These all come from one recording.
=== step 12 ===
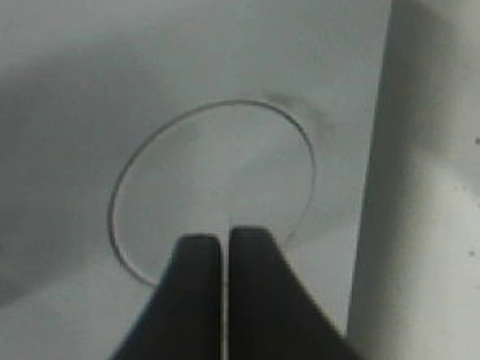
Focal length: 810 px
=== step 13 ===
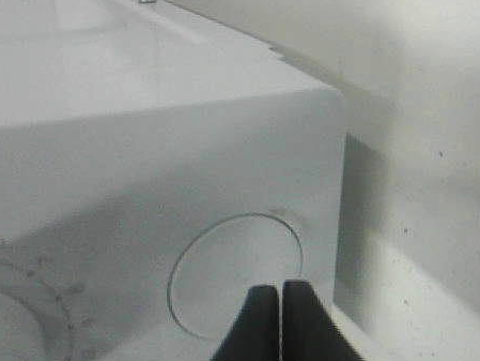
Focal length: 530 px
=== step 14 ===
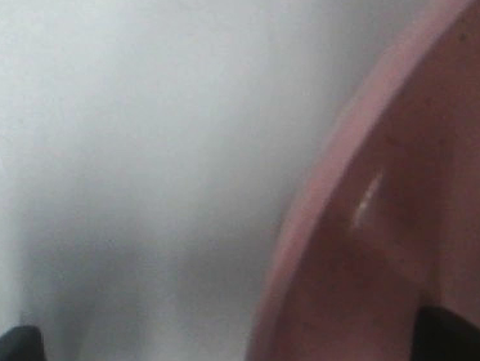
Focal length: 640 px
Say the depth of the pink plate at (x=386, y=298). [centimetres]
11.8 centimeters.
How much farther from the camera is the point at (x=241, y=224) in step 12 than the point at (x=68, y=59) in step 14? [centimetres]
2.8 centimeters.
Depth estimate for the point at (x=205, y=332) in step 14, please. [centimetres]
12.0 centimeters.
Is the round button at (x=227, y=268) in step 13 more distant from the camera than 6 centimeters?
Yes.
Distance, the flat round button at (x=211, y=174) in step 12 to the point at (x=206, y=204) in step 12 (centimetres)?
0.6 centimeters.
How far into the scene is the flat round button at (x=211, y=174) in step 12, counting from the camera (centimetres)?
12.5 centimeters.
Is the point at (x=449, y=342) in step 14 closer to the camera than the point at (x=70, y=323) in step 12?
Yes.
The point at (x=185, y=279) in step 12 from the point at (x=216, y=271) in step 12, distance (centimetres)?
0.4 centimeters.
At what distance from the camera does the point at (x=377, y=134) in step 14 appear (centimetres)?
11.1 centimeters.
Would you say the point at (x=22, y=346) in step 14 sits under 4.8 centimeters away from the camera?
No.
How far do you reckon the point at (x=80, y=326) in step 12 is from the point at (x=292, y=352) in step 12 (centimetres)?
5.4 centimeters.
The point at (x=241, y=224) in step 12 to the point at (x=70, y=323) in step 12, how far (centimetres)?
3.1 centimeters.
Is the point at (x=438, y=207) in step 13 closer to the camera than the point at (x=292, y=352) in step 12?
No.
